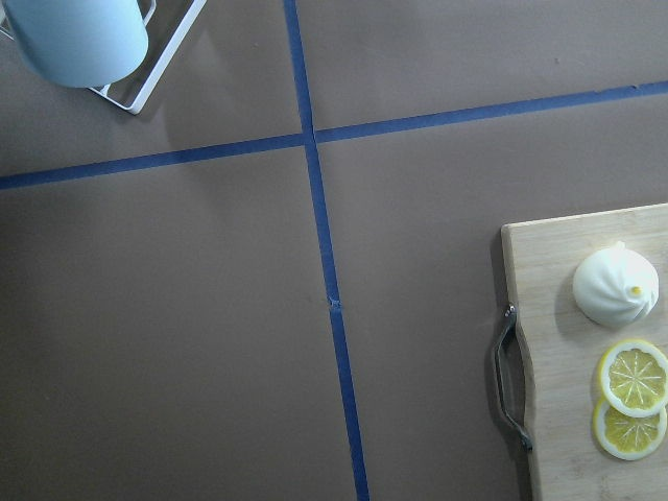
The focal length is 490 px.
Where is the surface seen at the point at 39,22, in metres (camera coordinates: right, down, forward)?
(-0.153, -0.120, 0.250)

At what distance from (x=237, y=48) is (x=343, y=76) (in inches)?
3.38

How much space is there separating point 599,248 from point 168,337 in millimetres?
339

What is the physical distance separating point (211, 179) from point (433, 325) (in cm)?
20.9

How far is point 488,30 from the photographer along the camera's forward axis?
1.261 ft

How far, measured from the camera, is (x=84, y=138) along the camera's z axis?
37.7cm

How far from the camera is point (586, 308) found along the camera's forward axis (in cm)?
35.5

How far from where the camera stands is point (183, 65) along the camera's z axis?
1.242 feet

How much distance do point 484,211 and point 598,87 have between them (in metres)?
0.135

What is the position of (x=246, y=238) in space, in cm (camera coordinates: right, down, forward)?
(-6.9, -1.2, 38.1)

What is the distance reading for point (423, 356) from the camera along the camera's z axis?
385 mm

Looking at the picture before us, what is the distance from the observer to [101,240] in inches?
14.89

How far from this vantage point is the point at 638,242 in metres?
0.371

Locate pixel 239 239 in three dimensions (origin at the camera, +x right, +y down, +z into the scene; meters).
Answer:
(-0.075, -0.011, 0.381)

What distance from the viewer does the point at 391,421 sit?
0.385 m

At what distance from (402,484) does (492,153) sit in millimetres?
272

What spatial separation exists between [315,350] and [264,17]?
0.264 metres

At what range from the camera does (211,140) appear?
1.246 feet
